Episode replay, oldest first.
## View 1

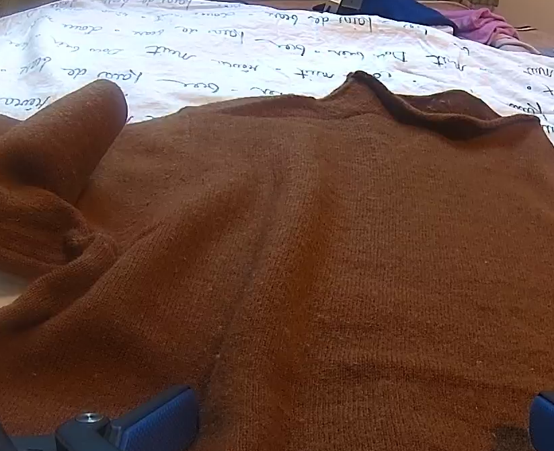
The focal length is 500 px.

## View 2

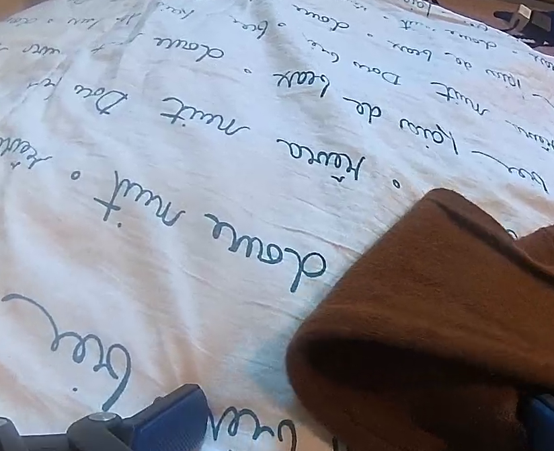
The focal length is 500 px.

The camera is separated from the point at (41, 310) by 5.8 inches.
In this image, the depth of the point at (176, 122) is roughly 9.3 inches.
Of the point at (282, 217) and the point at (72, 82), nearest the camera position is the point at (282, 217).
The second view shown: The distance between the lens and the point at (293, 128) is 10.0 inches.
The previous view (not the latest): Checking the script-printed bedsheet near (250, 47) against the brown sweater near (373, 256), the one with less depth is the brown sweater.
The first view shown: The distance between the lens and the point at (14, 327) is 5.6 inches.
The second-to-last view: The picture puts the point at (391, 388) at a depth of 6.0 inches.
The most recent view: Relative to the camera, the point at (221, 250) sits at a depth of 7.2 inches.
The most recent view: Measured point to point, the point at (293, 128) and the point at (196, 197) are 3.0 inches apart.
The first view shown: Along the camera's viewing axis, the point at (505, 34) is 37.6 inches out.
